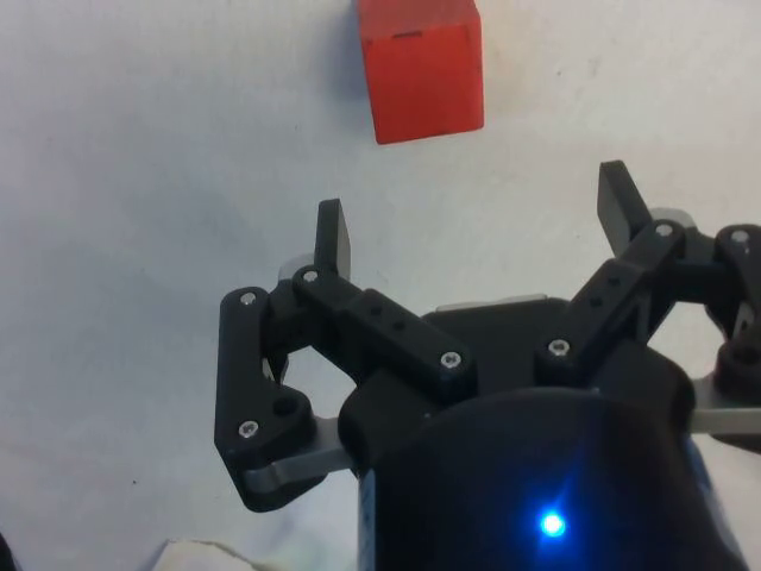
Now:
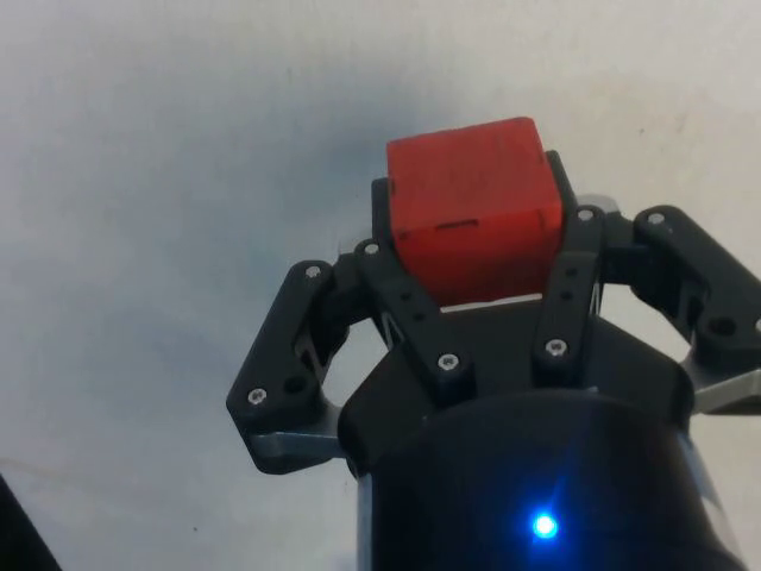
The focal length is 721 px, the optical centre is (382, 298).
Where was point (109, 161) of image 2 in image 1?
[50, 89]
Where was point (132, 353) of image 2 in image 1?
[71, 293]
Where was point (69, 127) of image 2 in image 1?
[10, 53]
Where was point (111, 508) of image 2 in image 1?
[48, 460]
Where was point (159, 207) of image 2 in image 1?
[99, 139]
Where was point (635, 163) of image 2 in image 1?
[554, 106]
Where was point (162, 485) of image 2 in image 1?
[100, 435]
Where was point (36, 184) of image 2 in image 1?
out of view
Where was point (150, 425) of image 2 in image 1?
[88, 370]
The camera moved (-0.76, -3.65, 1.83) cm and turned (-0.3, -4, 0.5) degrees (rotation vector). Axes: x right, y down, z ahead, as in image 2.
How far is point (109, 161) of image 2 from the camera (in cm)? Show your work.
Match in image 1: (50, 89)
Lens distortion: small
Without the rotation = (50, 89) rotated by (0.3, 4, -0.5) degrees = (107, 94)
Parallax in y = 94 − 161 = -67 px
Pixels from centre = 94 − 298 = -204 px
Depth = (focal length × move down − pixels from centre × move ahead) / parallax = (721 × (-3.65) − (-204) × 1.83) / (-67) = (-2631.65 − (-373.32)) / (-67) = -2258.33 / (-67) = 33.7 cm
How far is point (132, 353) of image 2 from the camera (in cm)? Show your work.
Match in image 1: (71, 293)
Lens distortion: small
Without the rotation = (71, 293) rotated by (0.3, 4, -0.5) degrees = (129, 292)
Parallax in y = 292 − 353 = -61 px
Pixels from centre = 292 − 298 = -6 px
Depth = (focal length × move down − pixels from centre × move ahead) / parallax = (721 × (-3.65) − (-6) × 1.83) / (-61) = (-2631.65 − (-10.98)) / (-61) = -2620.67 / (-61) = 43.0 cm
